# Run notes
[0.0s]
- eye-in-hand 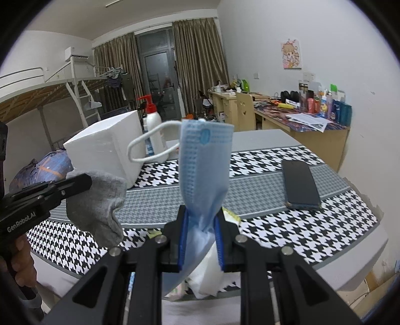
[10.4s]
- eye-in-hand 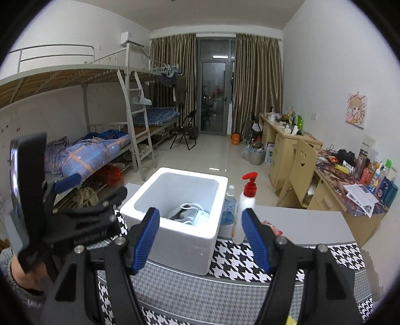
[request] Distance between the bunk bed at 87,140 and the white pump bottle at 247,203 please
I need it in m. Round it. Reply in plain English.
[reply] The distance is about 1.57 meters.
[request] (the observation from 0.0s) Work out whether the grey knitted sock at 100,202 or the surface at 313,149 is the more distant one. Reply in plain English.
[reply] The surface at 313,149 is farther.
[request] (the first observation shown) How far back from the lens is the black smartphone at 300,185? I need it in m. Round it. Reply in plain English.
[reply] That's 0.26 meters.
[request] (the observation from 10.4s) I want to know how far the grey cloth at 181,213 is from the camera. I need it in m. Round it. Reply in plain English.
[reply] Roughly 0.37 meters.
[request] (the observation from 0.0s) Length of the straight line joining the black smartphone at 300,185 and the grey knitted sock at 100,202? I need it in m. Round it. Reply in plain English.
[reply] ~0.34 meters
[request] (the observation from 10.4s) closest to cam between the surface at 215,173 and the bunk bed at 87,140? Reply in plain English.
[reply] That would be the bunk bed at 87,140.
